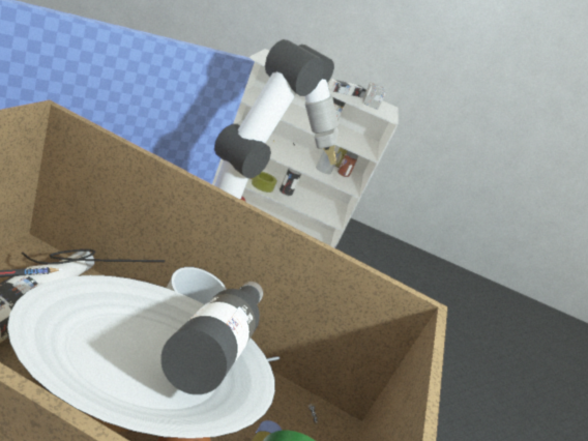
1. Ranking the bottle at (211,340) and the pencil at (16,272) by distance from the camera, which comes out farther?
the pencil
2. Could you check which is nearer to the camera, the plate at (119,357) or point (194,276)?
the plate at (119,357)
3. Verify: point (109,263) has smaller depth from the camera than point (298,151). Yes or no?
yes
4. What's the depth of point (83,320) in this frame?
525 millimetres
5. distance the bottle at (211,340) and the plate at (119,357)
110 millimetres
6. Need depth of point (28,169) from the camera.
737 millimetres
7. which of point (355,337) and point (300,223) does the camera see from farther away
point (300,223)
